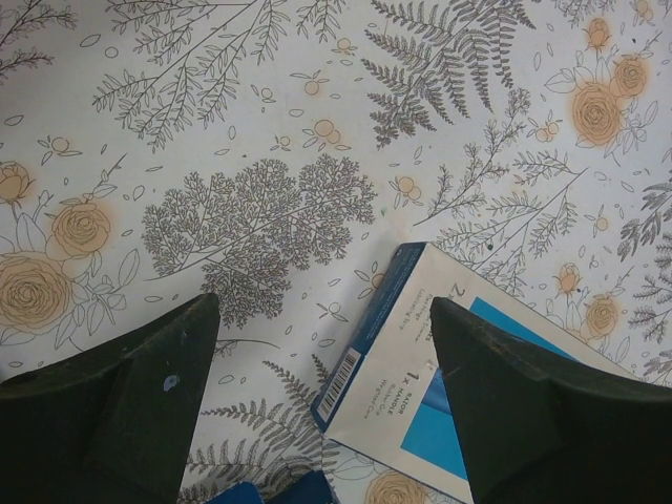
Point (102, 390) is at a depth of 0.074 m.
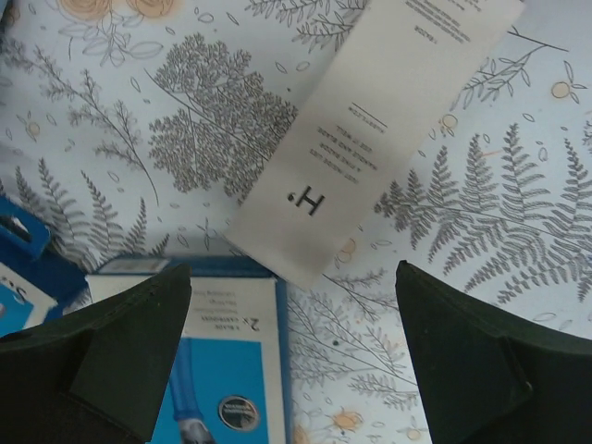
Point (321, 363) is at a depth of 0.250 m.
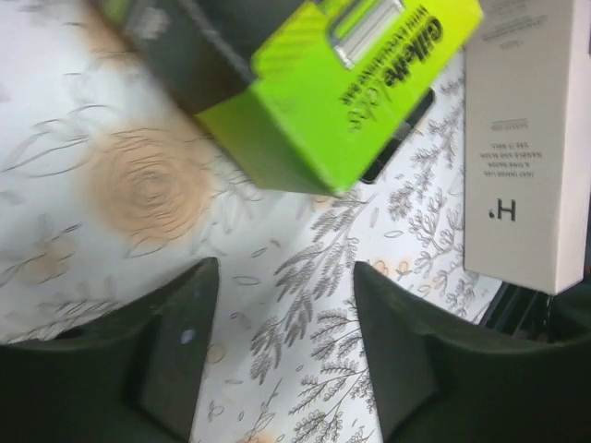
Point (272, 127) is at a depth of 0.105 m.
